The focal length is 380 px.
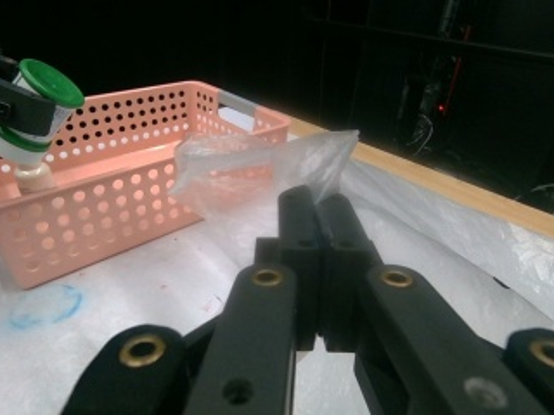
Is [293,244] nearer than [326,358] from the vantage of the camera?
Yes

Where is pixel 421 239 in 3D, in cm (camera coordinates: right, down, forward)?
(13.5, 3.0, 35.0)

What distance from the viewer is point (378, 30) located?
1194mm

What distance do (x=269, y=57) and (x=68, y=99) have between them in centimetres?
134.1

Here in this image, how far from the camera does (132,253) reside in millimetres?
335

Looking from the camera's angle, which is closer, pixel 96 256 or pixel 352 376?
pixel 352 376

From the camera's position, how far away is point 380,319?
6.4 centimetres

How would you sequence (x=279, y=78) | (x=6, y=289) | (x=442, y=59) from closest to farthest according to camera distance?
(x=6, y=289) < (x=279, y=78) < (x=442, y=59)

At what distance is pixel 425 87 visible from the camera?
1779mm

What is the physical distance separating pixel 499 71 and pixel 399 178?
147.6 centimetres

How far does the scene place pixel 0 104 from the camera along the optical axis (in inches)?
8.25

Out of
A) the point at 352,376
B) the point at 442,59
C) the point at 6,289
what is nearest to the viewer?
the point at 352,376

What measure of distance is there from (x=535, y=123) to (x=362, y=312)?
5.799 feet

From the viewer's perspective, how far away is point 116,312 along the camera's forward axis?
10.96 inches

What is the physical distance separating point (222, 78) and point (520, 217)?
1132 millimetres

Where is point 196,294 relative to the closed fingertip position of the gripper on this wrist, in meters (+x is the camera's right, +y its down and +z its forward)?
(-0.073, 0.062, 0.184)

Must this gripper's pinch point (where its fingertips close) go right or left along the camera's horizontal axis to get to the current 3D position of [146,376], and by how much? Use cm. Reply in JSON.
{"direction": "left", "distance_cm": 2.8}

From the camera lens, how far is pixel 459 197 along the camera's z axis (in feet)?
1.510

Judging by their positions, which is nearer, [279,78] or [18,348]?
[18,348]

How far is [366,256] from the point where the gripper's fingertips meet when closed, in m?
0.037

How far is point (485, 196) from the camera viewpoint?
469 millimetres

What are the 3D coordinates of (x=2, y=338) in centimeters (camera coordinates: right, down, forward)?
(-18.8, 9.0, 25.7)

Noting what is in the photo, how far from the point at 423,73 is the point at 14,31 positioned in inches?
63.59

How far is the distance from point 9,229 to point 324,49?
133.6 cm

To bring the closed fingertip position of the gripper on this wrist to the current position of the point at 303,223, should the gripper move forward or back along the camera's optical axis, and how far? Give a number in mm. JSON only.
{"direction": "back", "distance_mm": 22}

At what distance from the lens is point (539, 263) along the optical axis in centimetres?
31.8

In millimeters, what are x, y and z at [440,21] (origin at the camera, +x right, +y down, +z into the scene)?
(786, -895, 1790)
